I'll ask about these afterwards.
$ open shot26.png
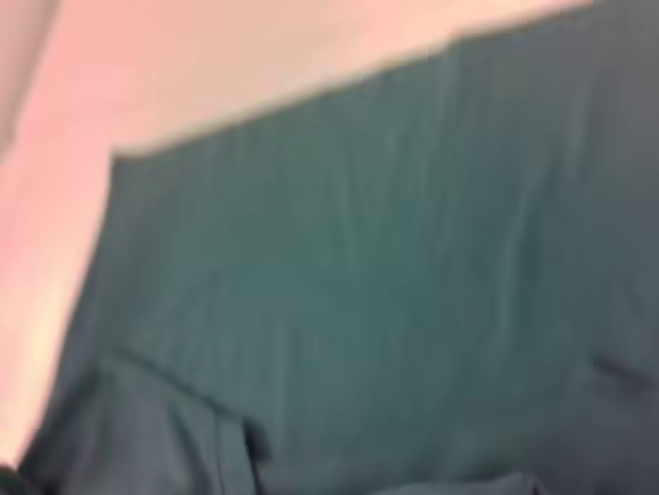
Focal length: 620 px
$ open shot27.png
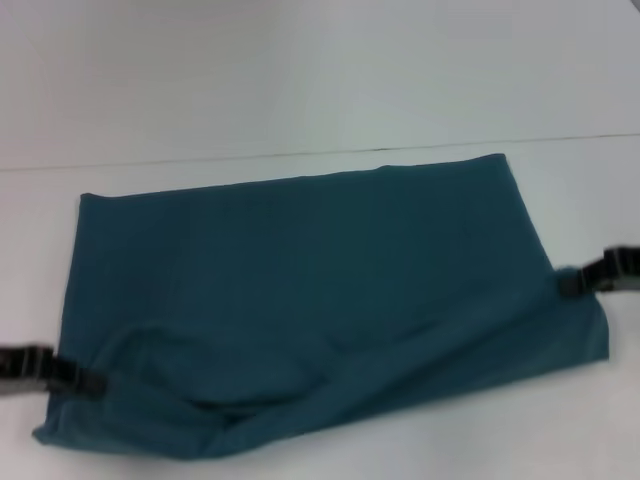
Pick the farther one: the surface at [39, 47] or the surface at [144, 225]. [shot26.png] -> The surface at [39, 47]
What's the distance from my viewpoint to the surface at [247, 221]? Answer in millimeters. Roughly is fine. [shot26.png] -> 458 millimeters
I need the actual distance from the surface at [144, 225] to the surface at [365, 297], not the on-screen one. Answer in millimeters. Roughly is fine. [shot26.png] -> 259 millimeters
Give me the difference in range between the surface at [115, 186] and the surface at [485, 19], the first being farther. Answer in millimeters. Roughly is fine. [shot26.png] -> 209 millimeters
